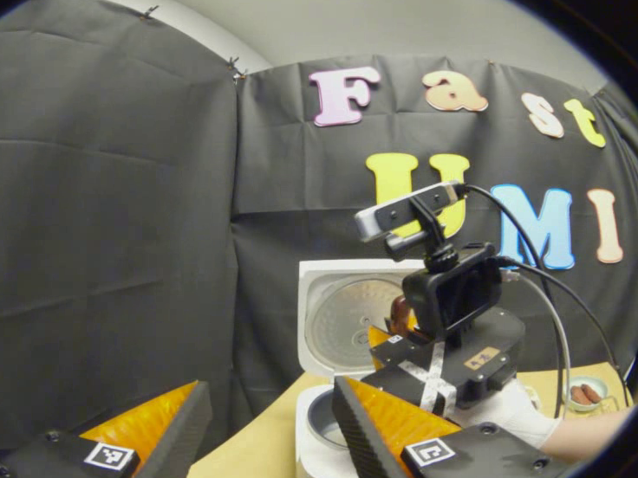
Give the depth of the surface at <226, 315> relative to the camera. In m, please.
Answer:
About 0.959 meters
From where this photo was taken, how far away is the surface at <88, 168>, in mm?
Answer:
About 496 millimeters
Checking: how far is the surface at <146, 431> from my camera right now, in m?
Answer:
About 0.067 meters
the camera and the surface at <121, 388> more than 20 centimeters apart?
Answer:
Yep
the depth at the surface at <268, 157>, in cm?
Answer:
About 105.9 centimeters
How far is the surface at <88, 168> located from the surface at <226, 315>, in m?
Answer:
About 0.754 meters
